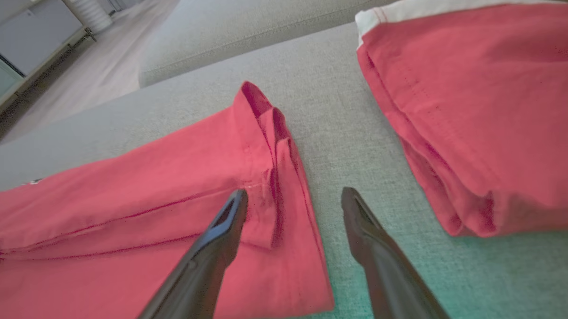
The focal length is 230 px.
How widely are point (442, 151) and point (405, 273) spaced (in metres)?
0.07

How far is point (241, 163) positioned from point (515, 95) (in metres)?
0.14

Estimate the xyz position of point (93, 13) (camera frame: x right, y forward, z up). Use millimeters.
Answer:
(-2005, 2495, 1533)

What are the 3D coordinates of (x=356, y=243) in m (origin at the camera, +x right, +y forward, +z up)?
(0.026, 0.081, -0.031)

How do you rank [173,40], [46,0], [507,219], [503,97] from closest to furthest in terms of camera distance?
[507,219], [503,97], [173,40], [46,0]

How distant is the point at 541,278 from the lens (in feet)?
0.27

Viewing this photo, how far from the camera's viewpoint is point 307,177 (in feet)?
0.46

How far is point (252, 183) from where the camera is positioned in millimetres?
125

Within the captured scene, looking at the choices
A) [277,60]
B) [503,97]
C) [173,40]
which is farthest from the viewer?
[173,40]

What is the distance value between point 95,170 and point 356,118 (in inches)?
7.78

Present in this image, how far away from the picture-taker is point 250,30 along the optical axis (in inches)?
16.86

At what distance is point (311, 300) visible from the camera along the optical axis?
0.10m

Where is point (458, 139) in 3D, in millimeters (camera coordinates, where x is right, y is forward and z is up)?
(82, 106, 9)

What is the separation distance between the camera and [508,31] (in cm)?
11.6

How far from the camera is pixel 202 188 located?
135 mm

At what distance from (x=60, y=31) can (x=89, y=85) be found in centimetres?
101.8

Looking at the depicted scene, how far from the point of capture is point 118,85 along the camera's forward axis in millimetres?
1430

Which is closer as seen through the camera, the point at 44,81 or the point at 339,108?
the point at 339,108

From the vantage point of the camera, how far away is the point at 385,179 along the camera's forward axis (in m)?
0.13

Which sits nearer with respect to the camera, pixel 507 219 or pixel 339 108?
pixel 507 219

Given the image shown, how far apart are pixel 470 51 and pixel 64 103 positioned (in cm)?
215.6

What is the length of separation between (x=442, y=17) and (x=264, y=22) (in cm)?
34.9

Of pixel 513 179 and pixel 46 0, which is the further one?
pixel 46 0
